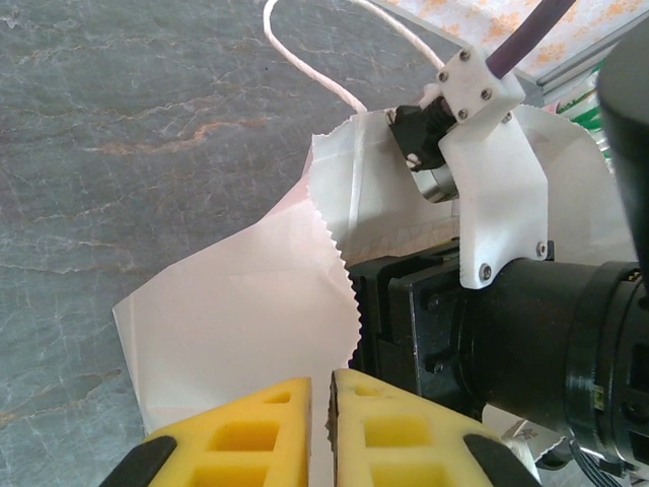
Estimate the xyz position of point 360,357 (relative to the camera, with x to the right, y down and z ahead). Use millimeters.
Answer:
(15, 42, 148)

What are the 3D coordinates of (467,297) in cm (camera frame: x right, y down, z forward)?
(5.2, 1.9, 14.0)

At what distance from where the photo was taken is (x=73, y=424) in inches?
10.75

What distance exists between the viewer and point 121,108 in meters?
0.345

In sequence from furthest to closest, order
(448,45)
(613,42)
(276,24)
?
(613,42), (448,45), (276,24)

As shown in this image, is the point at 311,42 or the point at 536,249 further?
the point at 311,42

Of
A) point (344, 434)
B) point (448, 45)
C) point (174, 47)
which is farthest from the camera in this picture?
point (448, 45)

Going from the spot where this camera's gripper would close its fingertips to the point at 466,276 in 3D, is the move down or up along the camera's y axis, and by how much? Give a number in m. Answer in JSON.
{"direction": "up", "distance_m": 0.024}

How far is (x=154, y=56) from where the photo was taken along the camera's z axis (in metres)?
0.373

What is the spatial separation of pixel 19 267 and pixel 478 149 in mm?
307

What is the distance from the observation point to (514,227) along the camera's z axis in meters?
0.146

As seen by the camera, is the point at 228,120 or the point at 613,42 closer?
the point at 228,120

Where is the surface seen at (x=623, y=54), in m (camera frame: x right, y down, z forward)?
(0.053, -0.033, 0.069)

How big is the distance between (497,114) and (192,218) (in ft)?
0.912

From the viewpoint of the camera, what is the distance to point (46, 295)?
28.4 centimetres

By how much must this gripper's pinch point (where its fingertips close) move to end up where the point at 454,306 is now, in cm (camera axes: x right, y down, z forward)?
(4.5, -1.3, 4.3)

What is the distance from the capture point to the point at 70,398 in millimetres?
276

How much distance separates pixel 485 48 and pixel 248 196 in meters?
0.592

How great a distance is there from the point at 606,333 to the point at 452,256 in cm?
5.7

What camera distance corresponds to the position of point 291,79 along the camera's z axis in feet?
1.486

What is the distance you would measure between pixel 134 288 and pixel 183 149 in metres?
0.134

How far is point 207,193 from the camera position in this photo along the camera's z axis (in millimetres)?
366

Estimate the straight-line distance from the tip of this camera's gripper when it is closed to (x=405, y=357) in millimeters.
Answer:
46

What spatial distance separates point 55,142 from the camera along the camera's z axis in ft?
1.023

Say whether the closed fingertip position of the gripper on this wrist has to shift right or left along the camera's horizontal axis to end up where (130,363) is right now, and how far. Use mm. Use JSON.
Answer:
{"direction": "left", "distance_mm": 139}

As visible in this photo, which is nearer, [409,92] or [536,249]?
[536,249]

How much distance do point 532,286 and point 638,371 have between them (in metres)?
0.035
